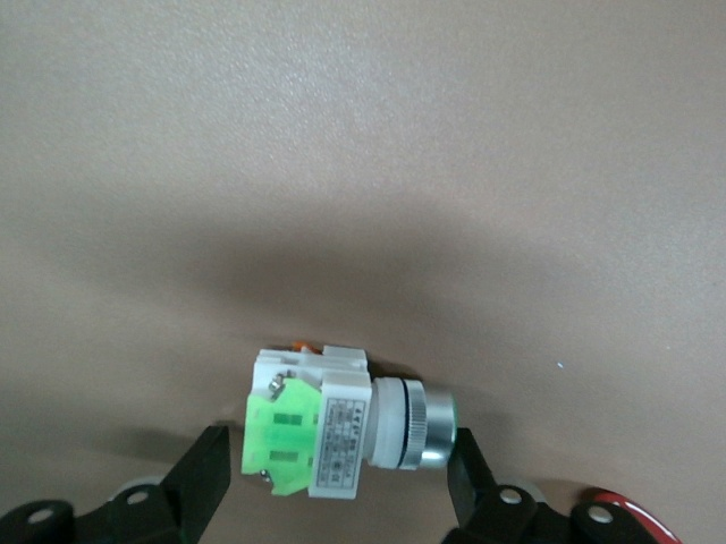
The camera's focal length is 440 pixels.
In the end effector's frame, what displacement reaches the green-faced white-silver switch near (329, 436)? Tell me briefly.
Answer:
The fingertips need to go 0 millimeters to the left, 20 millimeters up and 38 millimeters back.
